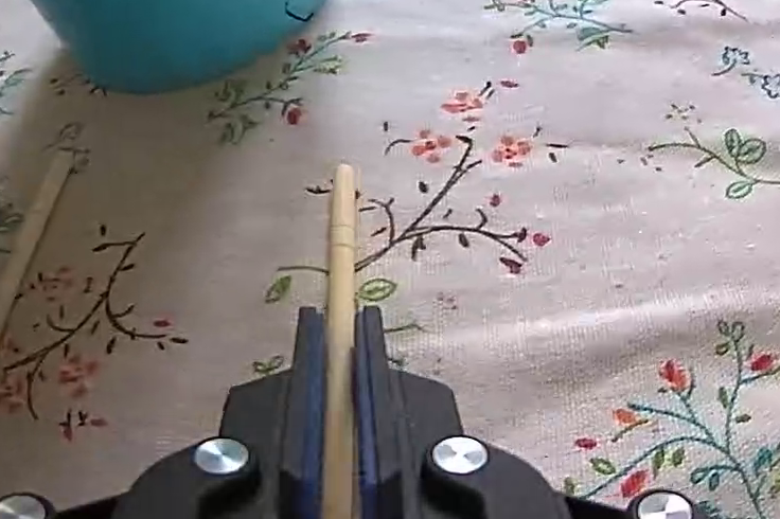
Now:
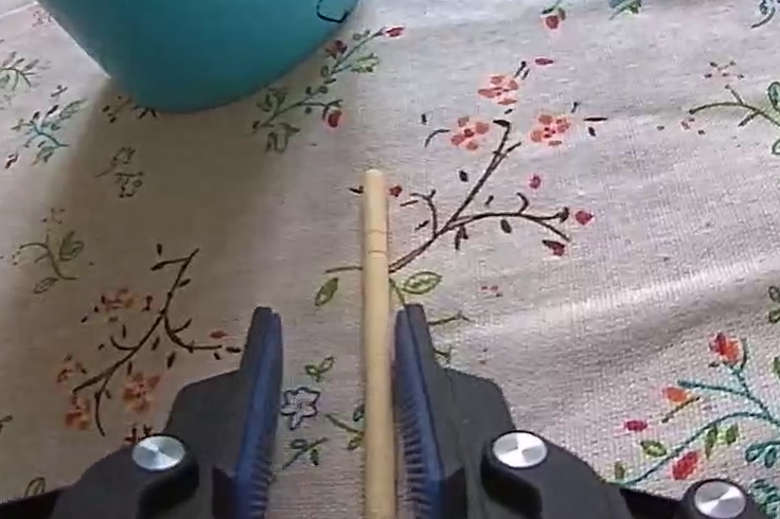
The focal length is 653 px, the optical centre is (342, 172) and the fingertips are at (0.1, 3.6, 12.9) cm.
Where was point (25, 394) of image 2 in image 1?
out of view
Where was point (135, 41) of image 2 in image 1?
[98, 14]
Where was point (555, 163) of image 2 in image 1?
[515, 184]
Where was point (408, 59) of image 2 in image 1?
[373, 66]
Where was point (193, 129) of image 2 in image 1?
[144, 112]
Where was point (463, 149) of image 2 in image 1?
[424, 161]
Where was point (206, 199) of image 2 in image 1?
[154, 184]
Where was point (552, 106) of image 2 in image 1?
[515, 128]
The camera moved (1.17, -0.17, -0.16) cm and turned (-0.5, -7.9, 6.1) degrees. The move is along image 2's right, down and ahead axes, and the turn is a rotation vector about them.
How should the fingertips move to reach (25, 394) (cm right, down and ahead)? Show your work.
Same point in image 1: out of view, so can't triangulate
Depth by eye ≈ 15.8 cm
Right of the camera ≈ -8.8 cm
Down from the camera ≈ 6.2 cm
Offset = (right, down, depth) - fingertips = (-8.8, 6.2, 15.8) - (0.1, 3.6, 12.9) = (-8.9, 2.6, 2.9) cm
Is that point where the fingertips would close? no
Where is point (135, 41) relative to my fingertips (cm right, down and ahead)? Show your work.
Same point in image 1: (98, 14)
Lens distortion: too large to triangulate
Depth by eye ≈ 18.0 cm
Right of the camera ≈ -6.0 cm
Down from the camera ≈ -3.8 cm
Offset = (right, down, depth) - fingertips = (-6.0, -3.8, 18.0) - (0.1, 3.6, 12.9) = (-6.1, -7.4, 5.1) cm
Is that point where the fingertips would close? no
